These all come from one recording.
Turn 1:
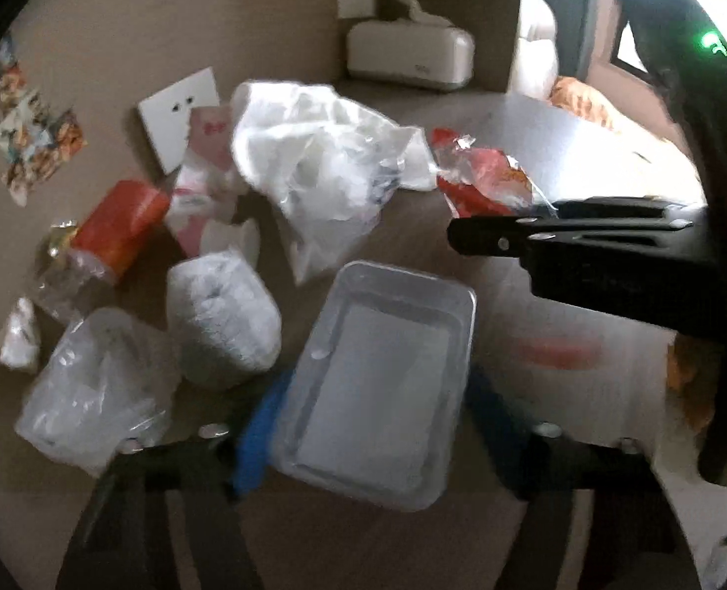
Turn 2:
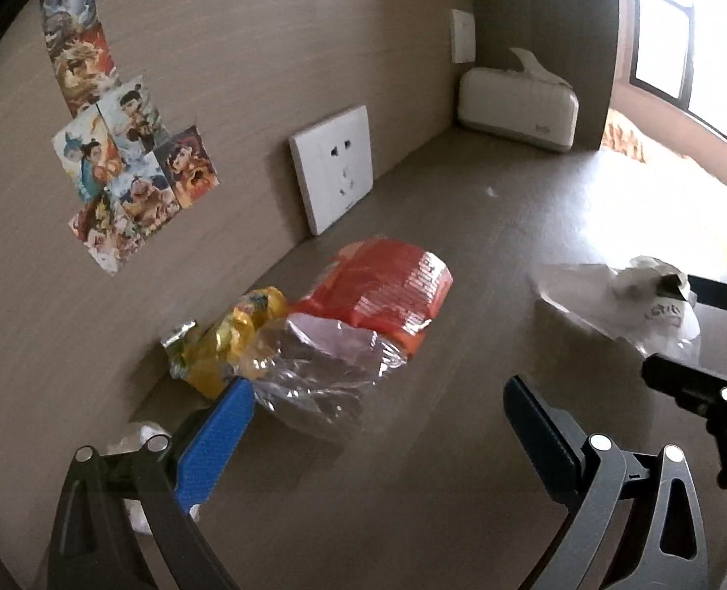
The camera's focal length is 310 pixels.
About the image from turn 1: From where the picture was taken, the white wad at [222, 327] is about 97 mm away.
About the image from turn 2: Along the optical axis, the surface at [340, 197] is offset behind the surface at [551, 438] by 178 mm.
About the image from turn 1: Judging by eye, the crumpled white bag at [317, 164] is 131 mm from the camera.
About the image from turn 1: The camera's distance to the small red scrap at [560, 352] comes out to 124 mm.
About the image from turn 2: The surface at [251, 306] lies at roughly 168 mm from the camera.
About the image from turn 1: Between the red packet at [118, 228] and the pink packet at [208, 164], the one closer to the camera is the red packet.
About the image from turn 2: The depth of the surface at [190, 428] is 73 mm.
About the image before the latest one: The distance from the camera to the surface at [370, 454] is 98 mm.
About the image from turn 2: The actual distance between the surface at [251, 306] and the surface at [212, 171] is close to 83 mm.
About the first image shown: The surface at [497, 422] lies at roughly 78 mm from the camera.
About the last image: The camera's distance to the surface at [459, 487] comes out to 116 mm.
